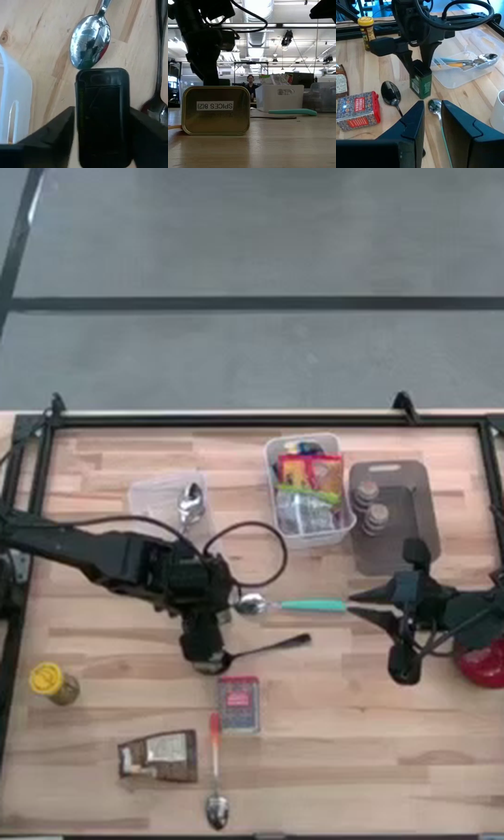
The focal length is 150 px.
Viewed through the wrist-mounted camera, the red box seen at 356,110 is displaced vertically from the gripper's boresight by 0.10 metres down.
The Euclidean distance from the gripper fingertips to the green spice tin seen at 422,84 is 0.23 metres.
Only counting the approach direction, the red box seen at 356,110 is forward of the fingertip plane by 0.17 metres.
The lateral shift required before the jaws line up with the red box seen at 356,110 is 0.14 metres left.
